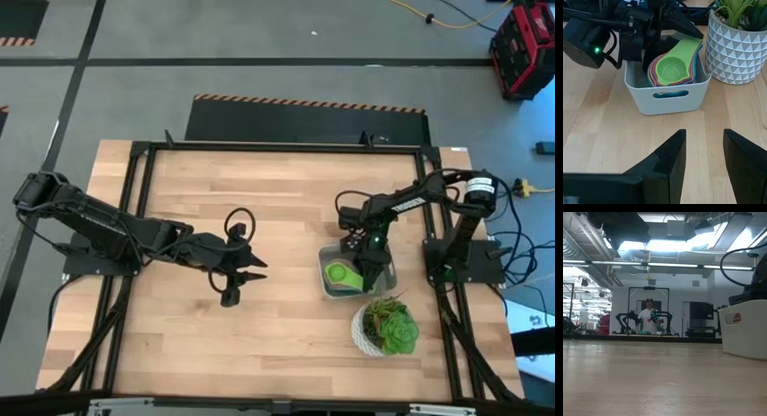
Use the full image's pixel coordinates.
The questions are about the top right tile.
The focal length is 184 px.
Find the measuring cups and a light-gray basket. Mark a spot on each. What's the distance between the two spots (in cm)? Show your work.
Measuring cups: at (671, 70), depth: about 31.4 cm
Light-gray basket: at (665, 96), depth: about 30.9 cm
Difference in the image plane: about 4.7 cm
Depth difference = 31.4 - 30.9 = 0.5 cm
Straight-line distance = sqrt(difference in the image plane^2 + depth difference^2) = sqrt(4.7^2 + 0.5^2) = 4.7 cm
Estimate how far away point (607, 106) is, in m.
0.351
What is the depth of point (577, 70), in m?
0.410
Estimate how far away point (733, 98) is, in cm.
37.7
